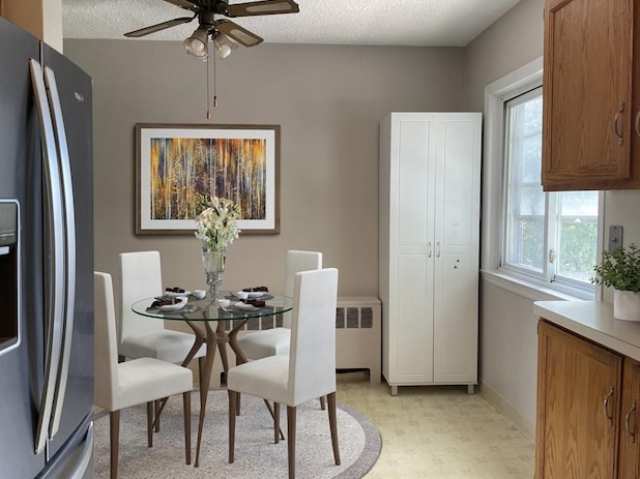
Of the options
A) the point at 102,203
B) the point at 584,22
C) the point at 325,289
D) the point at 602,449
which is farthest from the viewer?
the point at 102,203

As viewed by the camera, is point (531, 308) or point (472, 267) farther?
point (472, 267)

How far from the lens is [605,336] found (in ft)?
5.64

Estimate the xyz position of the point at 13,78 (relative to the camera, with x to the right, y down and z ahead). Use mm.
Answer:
(-593, -313, 1071)

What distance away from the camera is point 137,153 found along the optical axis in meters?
4.35

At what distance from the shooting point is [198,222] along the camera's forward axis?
3314mm

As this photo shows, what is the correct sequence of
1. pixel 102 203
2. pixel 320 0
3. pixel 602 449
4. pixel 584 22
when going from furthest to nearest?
1. pixel 102 203
2. pixel 320 0
3. pixel 584 22
4. pixel 602 449

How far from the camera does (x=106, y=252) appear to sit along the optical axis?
4.39 m

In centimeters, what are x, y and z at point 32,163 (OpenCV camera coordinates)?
(-59, -15, 113)

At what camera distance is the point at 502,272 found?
386 cm

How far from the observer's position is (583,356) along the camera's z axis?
1.86 meters

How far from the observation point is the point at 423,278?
13.3 ft

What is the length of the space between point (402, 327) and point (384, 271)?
0.45 m

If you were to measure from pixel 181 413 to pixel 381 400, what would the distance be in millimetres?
1391

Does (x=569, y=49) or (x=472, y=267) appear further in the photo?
(x=472, y=267)

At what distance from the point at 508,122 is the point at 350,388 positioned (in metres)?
2.26

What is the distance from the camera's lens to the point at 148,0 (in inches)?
135

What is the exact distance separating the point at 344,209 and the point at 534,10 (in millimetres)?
2006

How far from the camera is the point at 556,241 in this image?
3217mm

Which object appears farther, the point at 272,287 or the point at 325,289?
the point at 272,287

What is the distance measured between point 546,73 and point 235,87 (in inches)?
105

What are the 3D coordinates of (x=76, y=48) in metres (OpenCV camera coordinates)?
(-1.89, -1.49, 4.30)

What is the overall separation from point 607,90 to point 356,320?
2754 millimetres
